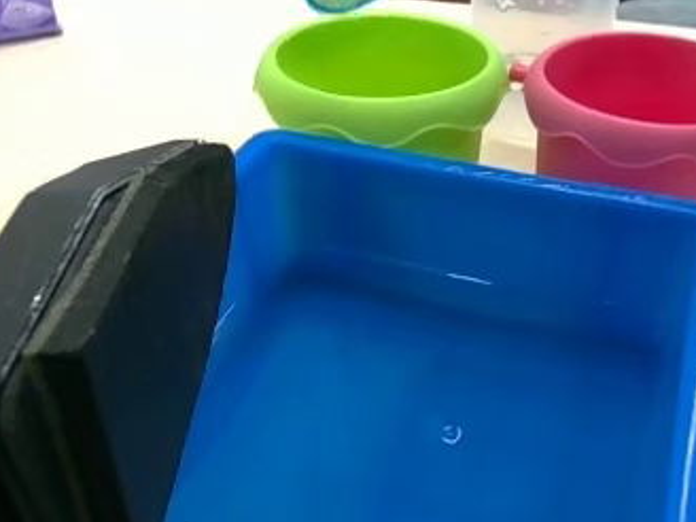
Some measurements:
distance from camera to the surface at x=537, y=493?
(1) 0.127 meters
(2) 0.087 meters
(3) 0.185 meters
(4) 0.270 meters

4

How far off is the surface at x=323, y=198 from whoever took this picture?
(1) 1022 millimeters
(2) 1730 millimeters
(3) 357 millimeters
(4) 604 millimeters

3

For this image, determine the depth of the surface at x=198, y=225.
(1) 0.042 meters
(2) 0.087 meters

2

